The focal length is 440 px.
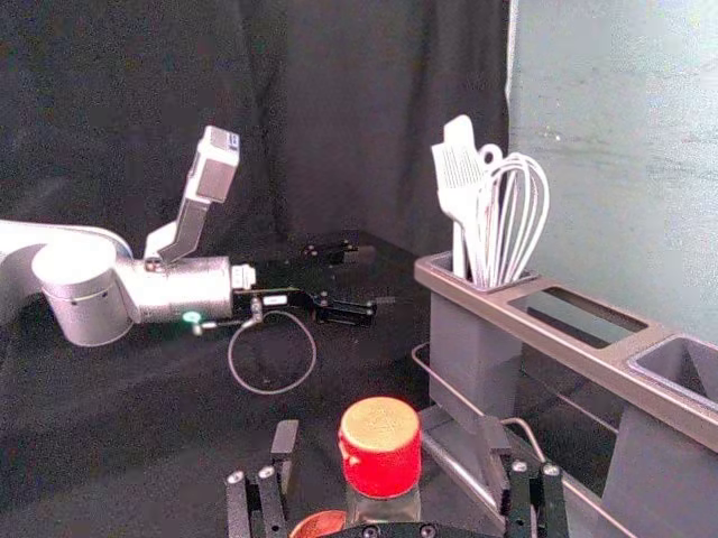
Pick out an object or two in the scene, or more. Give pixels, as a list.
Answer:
- red cap (381,445)

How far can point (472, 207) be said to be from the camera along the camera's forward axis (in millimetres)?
293

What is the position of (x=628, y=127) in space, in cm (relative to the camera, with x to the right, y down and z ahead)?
(43.8, -23.2, 70.9)

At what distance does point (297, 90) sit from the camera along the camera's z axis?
2.551 ft

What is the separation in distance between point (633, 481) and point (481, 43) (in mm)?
815

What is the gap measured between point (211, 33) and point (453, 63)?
1.448ft

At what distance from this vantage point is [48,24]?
1.989 ft

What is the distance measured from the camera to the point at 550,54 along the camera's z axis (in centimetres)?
78.7

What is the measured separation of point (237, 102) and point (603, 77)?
60.5 cm

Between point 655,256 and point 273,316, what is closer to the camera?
point 273,316

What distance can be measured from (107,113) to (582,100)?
78.0 centimetres

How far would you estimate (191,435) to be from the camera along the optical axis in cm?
39.5

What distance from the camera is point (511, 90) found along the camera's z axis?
2.865ft

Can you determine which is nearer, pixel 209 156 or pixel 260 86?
pixel 209 156

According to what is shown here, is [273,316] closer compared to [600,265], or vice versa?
[273,316]

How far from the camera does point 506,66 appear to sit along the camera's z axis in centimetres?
84.8

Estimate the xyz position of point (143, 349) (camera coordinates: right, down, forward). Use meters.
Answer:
(-0.258, 0.095, 0.527)

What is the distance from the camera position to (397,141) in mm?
882
